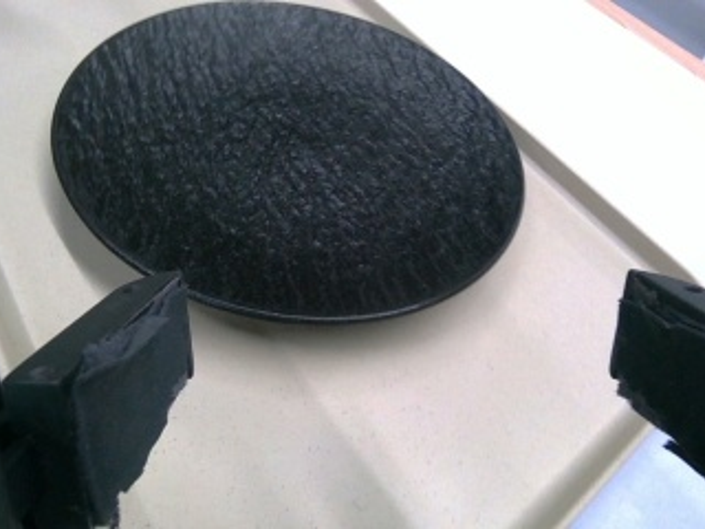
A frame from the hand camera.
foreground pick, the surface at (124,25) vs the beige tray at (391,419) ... the beige tray at (391,419)
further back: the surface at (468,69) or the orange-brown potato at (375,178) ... not in this picture
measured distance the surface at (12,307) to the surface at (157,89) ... 12cm
